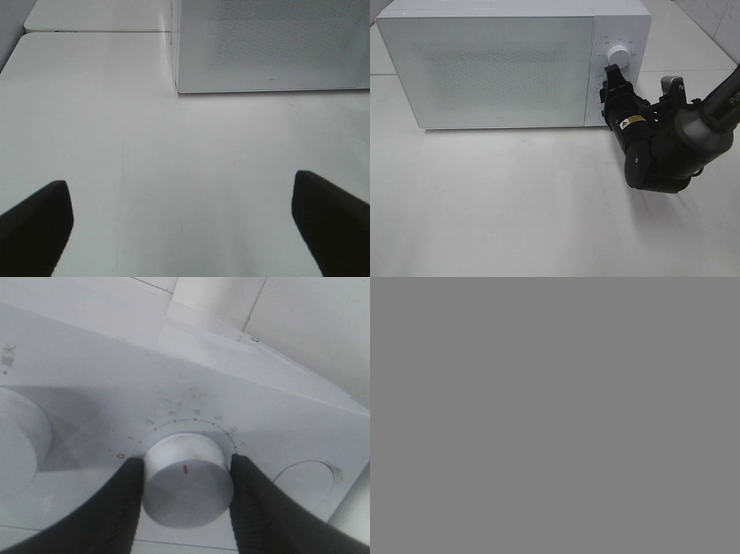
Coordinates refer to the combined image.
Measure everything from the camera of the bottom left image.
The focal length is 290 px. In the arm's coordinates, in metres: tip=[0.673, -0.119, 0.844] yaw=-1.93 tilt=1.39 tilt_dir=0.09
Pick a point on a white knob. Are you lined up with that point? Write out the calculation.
White knob: pixel (14, 438)
Going straight down, the gripper lands at: (185, 479)
Gap right in the picture ≈ 0.011 m, after correcting for the viewing angle (in raw pixels, the point is left of the landing spot)
Gap up in the picture ≈ -0.002 m
Picture right, in the arm's axes = (cos(yaw), sin(yaw)) = (cos(-1.93), sin(-1.93)) = (-0.352, -0.936)
Picture up, in the arm's axes = (-sin(yaw), cos(yaw)) = (0.936, -0.352)
Move = gap right × picture right + gap up × picture up = 0.011 × (-0.352, -0.936) + (-0.002) × (0.936, -0.352) = (-0.006, -0.010) m
Goal = tip + move = (0.673, -0.119) + (-0.006, -0.010) = (0.667, -0.129) m
Distance to move = √((-0.006)² + (-0.010)²) = 0.012 m
Lined up (within 0.02 m)? 0.012 < 0.02, so yes
